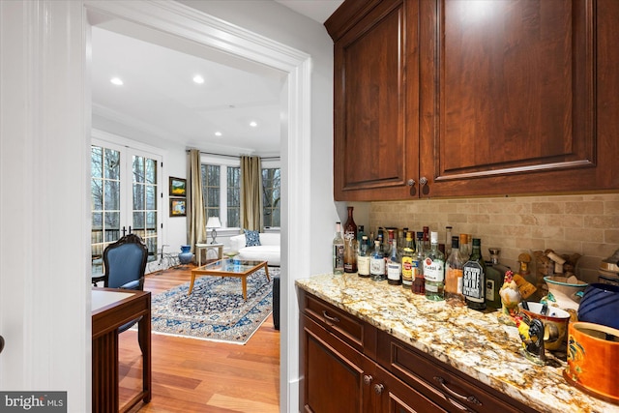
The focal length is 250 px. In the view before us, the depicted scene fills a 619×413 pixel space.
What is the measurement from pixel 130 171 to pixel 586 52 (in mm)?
5481

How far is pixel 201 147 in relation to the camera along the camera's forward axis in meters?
6.02

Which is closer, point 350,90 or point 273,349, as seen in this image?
point 350,90

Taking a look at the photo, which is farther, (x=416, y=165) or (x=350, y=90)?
(x=350, y=90)

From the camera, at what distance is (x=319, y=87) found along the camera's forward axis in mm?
1593

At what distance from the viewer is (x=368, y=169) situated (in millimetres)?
1417

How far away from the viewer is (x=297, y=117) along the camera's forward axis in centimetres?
151

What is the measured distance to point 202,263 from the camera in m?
5.64

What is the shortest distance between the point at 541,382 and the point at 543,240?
66 cm

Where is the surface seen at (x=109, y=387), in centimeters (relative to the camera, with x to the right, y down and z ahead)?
(-114, 103, 143)

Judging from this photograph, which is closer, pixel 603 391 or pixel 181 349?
pixel 603 391

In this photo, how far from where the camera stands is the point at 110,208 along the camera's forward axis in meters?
4.14

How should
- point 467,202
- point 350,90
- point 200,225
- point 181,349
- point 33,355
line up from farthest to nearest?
point 200,225, point 181,349, point 350,90, point 467,202, point 33,355

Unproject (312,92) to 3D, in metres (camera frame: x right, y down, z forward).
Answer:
(0.02, -0.71, 1.56)

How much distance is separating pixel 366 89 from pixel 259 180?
550 cm

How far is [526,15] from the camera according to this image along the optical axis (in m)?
0.82

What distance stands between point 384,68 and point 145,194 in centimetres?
503

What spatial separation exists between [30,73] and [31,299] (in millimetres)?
810

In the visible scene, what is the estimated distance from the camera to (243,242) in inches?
215

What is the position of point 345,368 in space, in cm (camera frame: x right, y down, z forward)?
(16, 73, 114)

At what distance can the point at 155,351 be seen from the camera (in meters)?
2.30

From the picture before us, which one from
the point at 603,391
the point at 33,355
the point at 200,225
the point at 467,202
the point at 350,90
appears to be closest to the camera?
the point at 603,391

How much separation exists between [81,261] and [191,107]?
3495mm
